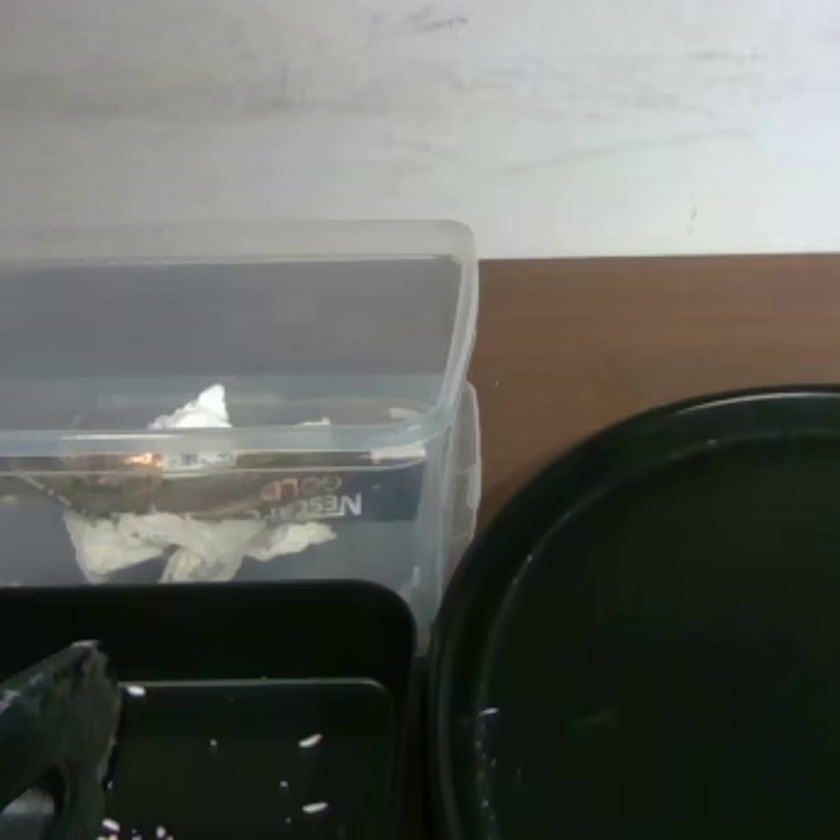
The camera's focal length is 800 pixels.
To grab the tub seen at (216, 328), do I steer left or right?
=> left
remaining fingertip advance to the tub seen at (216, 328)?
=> 32.7 centimeters
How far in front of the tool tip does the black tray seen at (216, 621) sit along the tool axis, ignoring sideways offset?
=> 14.5 centimeters
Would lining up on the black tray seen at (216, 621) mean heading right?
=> no
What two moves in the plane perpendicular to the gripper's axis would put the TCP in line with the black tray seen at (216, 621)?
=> 10.3 centimeters left, then 11.9 centimeters down
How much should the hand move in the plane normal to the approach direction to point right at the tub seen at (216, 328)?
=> 15.8 centimeters left, then 7.8 centimeters down
